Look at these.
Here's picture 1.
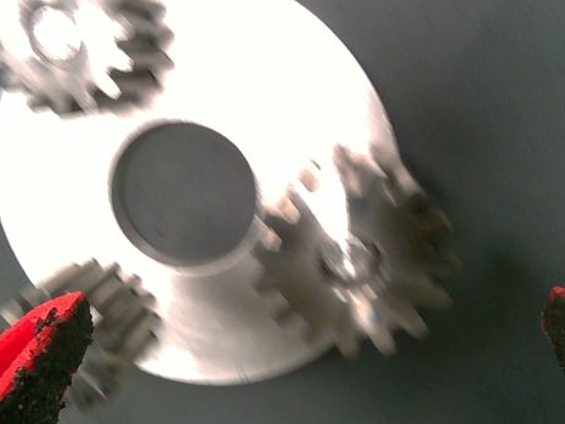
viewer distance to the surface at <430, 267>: 4.6 in.
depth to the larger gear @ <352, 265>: 4.5 in.
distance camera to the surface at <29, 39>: 4.7 in.
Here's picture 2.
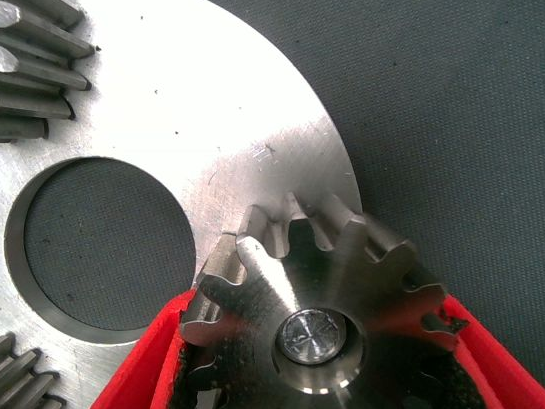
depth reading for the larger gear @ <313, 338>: 2.8 in.
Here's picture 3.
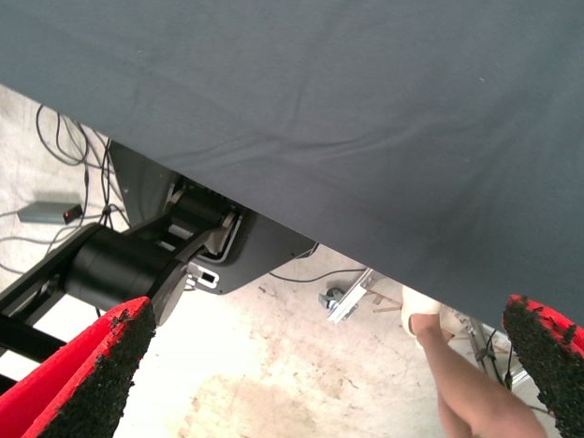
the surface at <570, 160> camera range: 9.4 in.
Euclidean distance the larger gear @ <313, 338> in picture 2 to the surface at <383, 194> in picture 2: 1.9 in.
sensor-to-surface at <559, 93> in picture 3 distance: 8.6 in.
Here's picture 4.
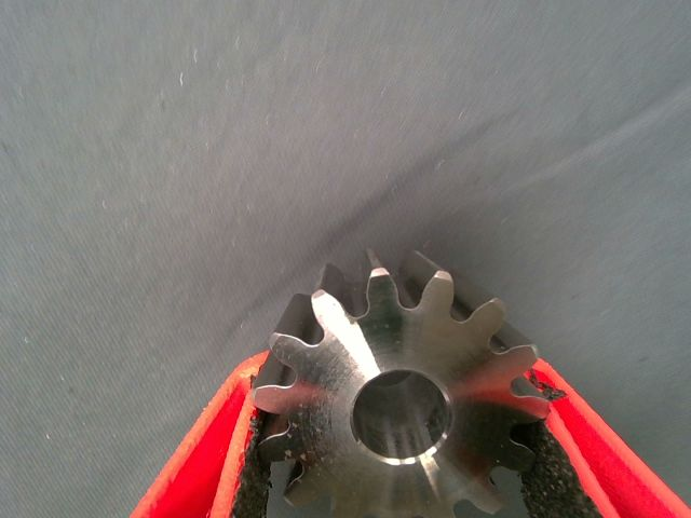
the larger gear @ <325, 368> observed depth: 2.7 in.
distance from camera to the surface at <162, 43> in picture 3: 9.6 in.
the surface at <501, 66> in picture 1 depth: 5.1 in.
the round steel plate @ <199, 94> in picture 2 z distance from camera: 3.7 in.
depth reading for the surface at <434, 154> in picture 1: 5.5 in.
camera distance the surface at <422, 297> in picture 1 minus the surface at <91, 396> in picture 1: -0.8 in.
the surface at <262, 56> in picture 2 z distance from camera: 3.7 in.
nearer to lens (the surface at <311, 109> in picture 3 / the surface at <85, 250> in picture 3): The surface at <311, 109> in picture 3.
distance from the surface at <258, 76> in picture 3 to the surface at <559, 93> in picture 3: 7.6 in.
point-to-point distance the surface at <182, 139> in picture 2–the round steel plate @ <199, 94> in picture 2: 0.5 in.
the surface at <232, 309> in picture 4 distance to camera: 4.1 in.
